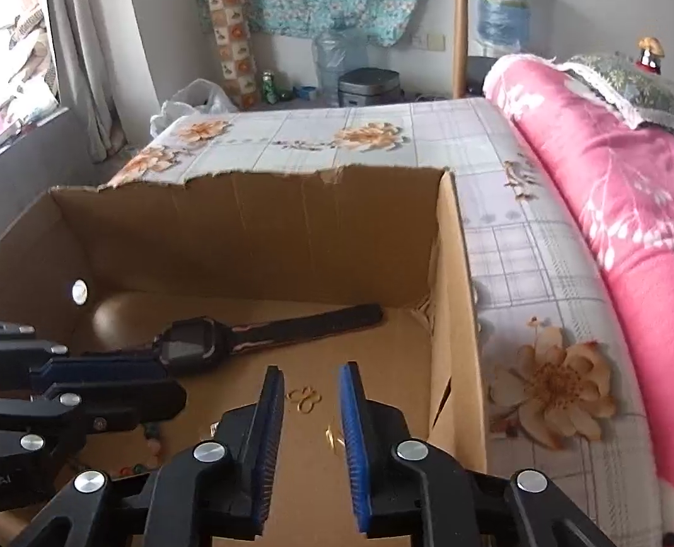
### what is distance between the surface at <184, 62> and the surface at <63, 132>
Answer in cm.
71.4 cm

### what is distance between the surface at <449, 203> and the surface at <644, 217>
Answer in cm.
26.5 cm

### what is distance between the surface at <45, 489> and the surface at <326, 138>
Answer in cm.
49.5 cm

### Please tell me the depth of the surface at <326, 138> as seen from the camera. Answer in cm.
49.9 cm

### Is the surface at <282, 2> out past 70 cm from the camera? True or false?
True

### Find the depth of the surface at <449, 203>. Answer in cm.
17.8 cm

